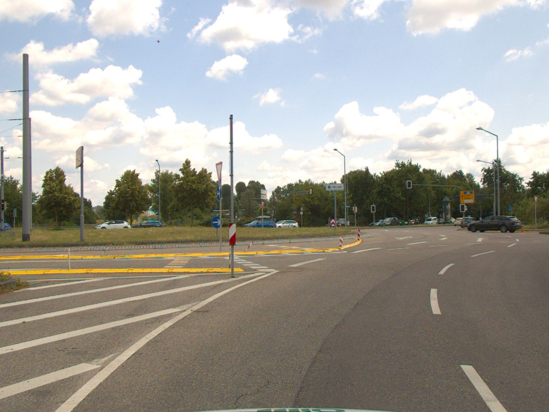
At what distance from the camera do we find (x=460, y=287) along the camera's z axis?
1178 centimetres

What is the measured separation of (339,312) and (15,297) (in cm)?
569

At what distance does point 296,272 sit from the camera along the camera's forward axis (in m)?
14.4

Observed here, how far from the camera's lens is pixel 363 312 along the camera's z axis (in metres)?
8.78

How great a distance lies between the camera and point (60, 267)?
1540 cm

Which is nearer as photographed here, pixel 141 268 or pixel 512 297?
pixel 512 297

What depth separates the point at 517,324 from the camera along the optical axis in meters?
7.98

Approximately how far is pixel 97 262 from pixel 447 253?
1264 cm

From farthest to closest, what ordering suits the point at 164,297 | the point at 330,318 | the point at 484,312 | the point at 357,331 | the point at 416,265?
the point at 416,265, the point at 164,297, the point at 484,312, the point at 330,318, the point at 357,331

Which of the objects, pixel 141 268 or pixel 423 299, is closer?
pixel 423 299

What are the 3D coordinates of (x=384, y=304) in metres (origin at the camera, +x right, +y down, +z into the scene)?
(1.88, 1.61, 9.51)

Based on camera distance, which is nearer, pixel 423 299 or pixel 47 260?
pixel 423 299

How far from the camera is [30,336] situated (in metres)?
6.83

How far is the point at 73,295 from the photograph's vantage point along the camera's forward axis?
10.2 meters

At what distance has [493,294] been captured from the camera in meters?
10.8

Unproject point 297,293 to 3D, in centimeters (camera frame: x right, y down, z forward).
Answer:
(45, 163, 1082)

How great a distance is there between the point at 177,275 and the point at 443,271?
278 inches

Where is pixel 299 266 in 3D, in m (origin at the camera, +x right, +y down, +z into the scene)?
(0.70, 1.64, 15.71)

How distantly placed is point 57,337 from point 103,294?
365 centimetres

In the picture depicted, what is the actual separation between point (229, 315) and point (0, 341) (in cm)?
314

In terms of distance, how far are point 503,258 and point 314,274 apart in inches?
327

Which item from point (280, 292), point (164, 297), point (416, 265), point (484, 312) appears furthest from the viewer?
point (416, 265)

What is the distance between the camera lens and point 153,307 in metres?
9.04
